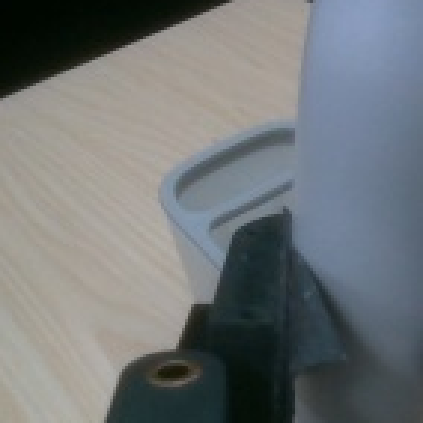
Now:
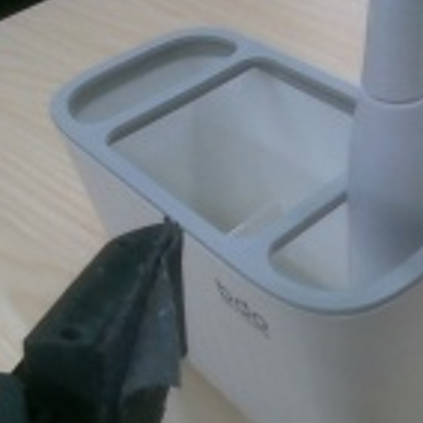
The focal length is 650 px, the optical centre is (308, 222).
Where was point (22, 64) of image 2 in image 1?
[115, 103]
